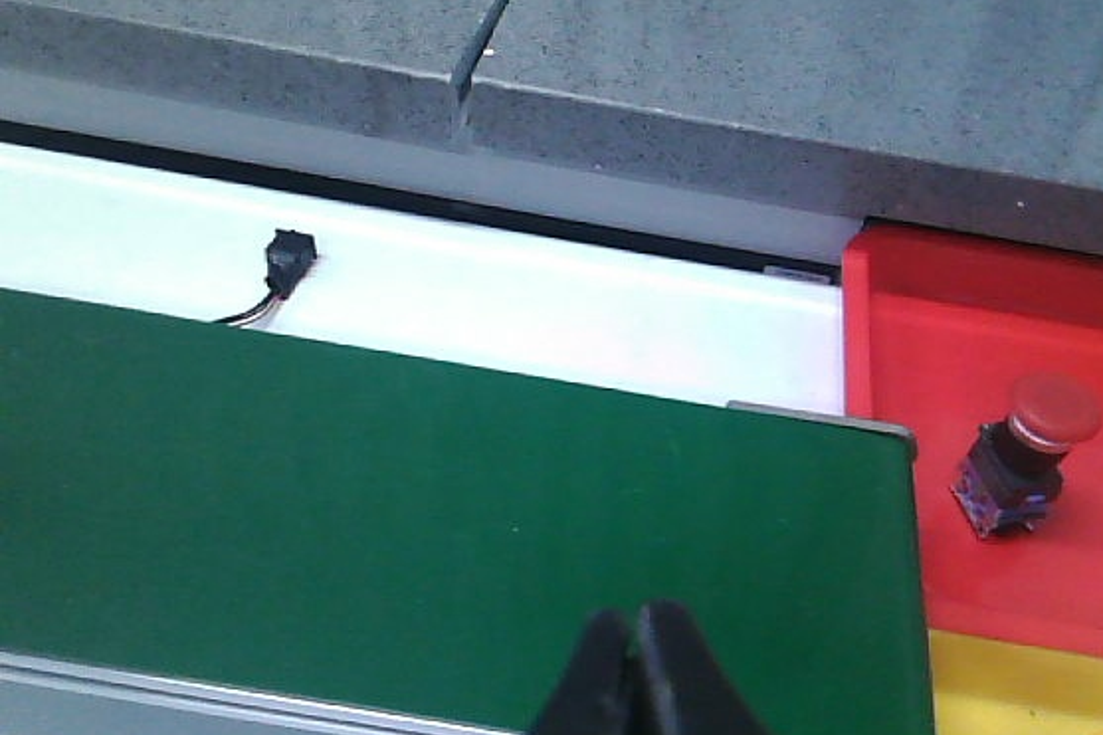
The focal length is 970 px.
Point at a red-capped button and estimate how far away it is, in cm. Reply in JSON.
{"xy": [1054, 409], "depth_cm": 39.0}
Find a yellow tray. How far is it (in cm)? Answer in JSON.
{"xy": [1018, 708], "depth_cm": 38.1}
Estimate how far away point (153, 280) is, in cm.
49.4
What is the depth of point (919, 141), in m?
0.483
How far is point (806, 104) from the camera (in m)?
0.497
